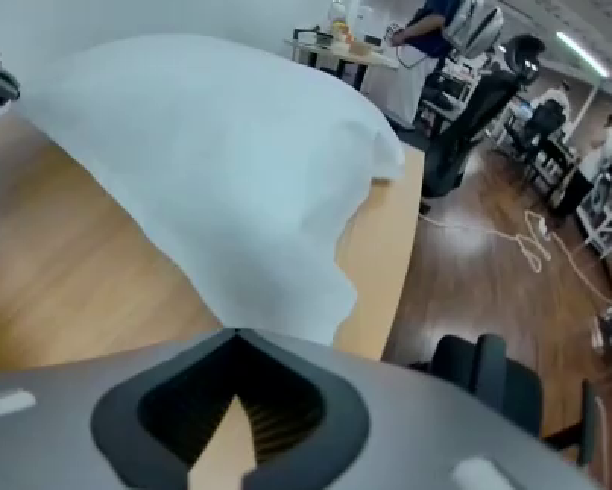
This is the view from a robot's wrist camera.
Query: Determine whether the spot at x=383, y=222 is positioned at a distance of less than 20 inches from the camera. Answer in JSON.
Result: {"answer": true}
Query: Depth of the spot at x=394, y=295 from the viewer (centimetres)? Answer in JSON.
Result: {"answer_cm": 31.6}
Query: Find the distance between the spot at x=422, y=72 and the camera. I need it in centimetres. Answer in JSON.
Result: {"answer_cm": 137.5}
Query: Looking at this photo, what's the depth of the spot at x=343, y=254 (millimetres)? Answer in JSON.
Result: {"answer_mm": 321}
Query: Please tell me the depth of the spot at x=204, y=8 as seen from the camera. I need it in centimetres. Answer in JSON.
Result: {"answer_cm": 100.0}
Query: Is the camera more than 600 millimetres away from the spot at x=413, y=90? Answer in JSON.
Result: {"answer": true}
